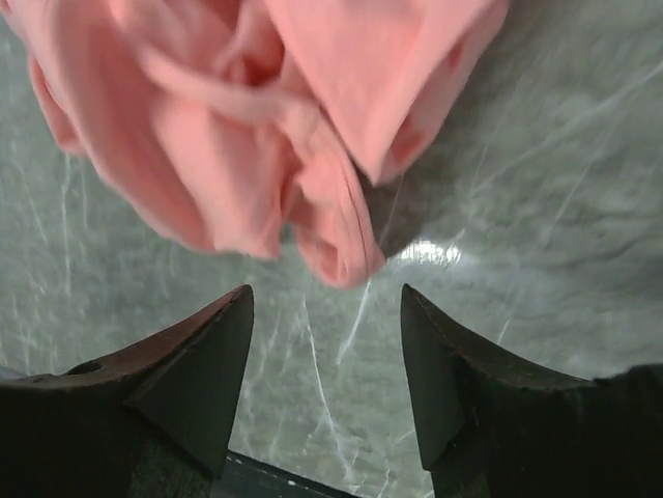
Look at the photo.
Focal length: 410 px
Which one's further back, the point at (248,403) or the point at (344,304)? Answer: the point at (248,403)
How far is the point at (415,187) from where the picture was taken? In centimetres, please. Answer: 20.8 cm
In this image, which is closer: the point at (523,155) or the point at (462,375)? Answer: the point at (462,375)
